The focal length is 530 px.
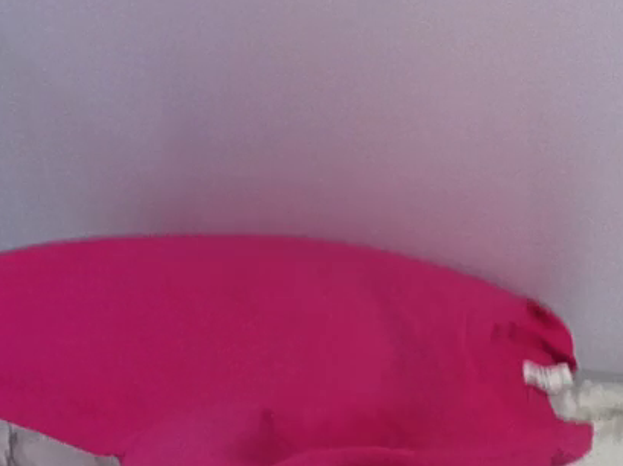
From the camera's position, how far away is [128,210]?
2.054 feet

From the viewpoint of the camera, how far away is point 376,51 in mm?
399

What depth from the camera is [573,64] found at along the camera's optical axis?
0.35m

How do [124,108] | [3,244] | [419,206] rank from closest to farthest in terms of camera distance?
[419,206]
[124,108]
[3,244]

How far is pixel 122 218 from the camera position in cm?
63.8

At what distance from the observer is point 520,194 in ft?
1.41

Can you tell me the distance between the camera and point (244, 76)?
455mm

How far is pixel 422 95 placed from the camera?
1.345ft

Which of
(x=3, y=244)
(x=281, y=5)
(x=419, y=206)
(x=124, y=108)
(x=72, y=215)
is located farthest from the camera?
(x=3, y=244)

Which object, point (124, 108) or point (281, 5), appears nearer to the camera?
point (281, 5)

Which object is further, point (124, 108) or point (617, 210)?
point (124, 108)

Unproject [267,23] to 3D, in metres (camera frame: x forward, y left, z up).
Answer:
(0.415, 0.036, 0.175)

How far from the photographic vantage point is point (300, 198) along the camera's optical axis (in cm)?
52.0

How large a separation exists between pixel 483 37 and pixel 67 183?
20.92 inches

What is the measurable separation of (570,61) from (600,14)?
0.146ft

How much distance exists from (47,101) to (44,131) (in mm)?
50

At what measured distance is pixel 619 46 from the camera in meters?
0.32

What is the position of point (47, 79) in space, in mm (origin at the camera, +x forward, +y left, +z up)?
(536, 301, 179)

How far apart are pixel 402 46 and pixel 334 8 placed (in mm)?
61

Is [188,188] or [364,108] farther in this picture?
[188,188]

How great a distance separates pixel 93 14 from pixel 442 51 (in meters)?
0.33

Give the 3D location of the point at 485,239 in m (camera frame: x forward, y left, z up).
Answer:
(0.473, -0.162, -0.005)

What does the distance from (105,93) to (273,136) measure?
0.643ft
